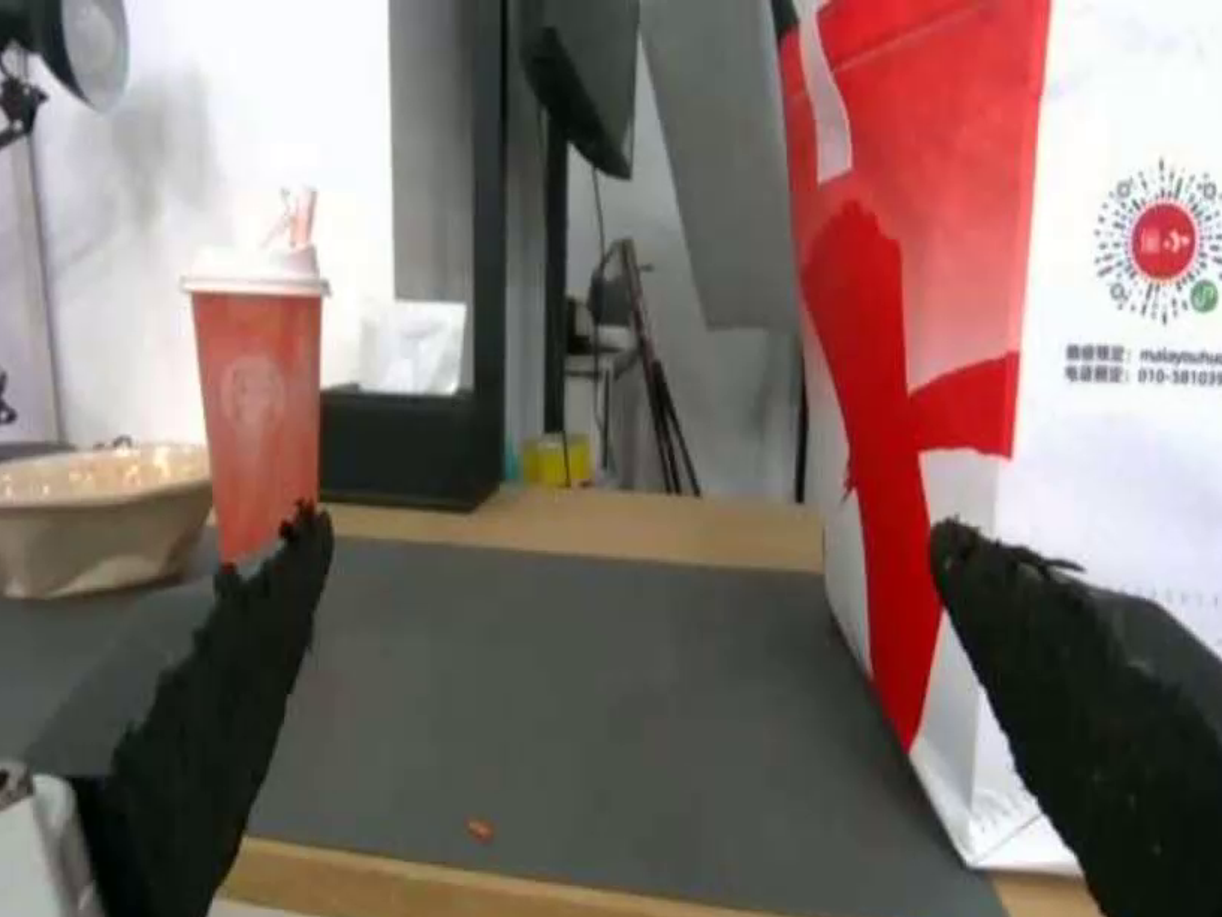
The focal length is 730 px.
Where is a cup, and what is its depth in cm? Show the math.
Position in the image: (255, 296)
Endpoints: (204, 408), (318, 392)
Span in pixels = √((318 − 204)² + (408 − 392)²) = 115 px
True span ≈ 6.9 cm
Distance = focal length × true span ÷ span in pixels = 730 × 6.9 ÷ 115 = 43.8 cm
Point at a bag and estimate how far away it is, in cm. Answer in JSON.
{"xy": [1043, 184], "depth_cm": 27.5}
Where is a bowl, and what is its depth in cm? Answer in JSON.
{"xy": [65, 525], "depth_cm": 51.2}
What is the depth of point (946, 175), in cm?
30.1
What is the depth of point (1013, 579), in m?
0.102
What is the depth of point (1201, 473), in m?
0.270
